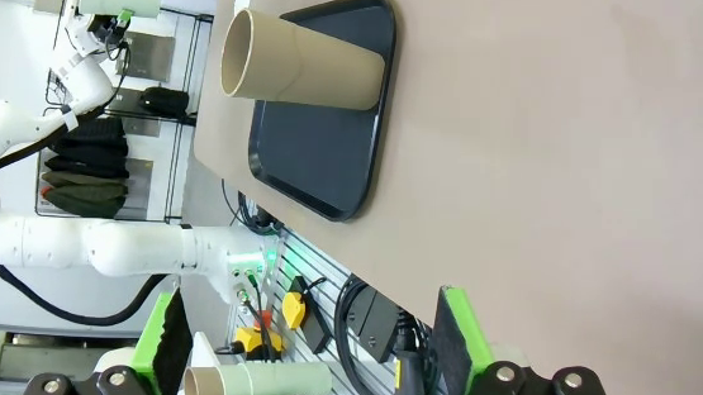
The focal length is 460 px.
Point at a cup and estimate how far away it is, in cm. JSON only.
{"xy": [276, 60], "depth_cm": 40.2}
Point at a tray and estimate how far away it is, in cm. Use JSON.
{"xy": [313, 152], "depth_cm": 59.7}
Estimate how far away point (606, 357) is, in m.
0.236
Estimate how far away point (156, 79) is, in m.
4.071
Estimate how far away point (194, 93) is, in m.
4.256
